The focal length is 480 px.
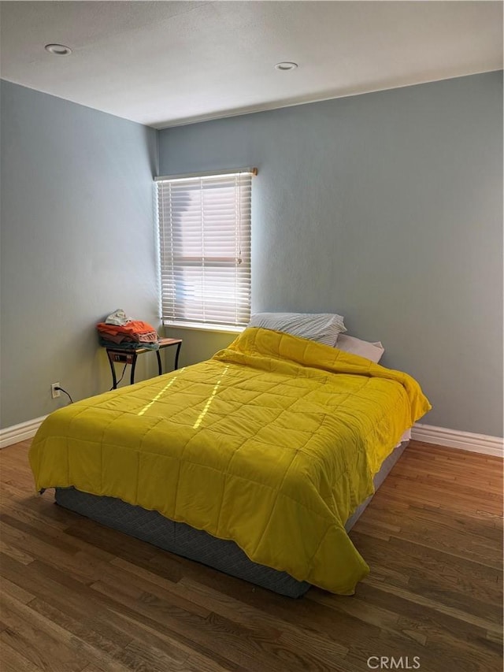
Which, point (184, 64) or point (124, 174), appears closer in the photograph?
point (184, 64)

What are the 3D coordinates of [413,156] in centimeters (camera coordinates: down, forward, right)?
(-126, 334, 113)

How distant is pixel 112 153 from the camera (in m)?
4.02

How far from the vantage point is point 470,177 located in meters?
3.17

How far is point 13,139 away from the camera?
10.7ft

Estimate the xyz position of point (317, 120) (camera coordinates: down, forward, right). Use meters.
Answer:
(-1.65, 3.65, 0.51)

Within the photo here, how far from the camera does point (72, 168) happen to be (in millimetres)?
3697

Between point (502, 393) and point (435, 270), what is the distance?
945 mm

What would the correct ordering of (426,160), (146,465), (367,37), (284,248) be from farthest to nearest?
1. (284,248)
2. (426,160)
3. (367,37)
4. (146,465)

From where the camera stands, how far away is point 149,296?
4.55m

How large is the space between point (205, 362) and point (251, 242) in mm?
1181

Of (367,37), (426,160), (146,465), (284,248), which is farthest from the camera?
(284,248)

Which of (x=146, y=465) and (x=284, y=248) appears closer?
(x=146, y=465)

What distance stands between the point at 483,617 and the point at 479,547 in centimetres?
47

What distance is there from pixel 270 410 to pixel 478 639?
4.21 ft

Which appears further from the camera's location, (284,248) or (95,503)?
(284,248)

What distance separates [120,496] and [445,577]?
1.47 metres

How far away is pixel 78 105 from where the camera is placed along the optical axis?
145 inches

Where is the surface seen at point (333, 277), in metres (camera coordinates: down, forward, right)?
(-0.46, 3.73, 0.64)

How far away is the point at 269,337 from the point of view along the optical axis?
11.6ft

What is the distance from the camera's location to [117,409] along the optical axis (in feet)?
8.17

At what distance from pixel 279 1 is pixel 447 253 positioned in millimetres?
1916

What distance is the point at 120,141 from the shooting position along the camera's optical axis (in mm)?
4094
